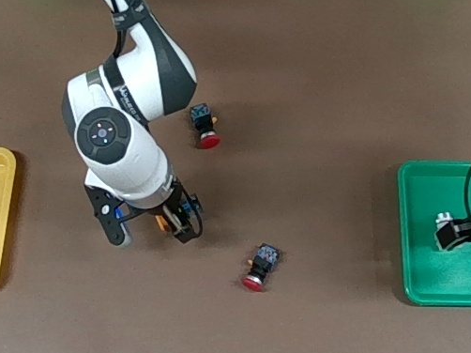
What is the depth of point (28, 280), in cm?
106.3
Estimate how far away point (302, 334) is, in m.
1.021
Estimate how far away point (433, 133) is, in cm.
114.1
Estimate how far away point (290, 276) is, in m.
1.055
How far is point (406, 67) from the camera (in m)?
1.193
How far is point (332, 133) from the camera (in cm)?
114.5
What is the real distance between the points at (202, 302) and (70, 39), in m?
0.584
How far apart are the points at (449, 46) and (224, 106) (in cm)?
46.3
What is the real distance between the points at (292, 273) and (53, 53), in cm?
63.6
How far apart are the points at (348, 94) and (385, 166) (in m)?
0.160
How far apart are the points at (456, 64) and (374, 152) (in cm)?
24.9
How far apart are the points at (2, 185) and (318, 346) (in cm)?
62.3
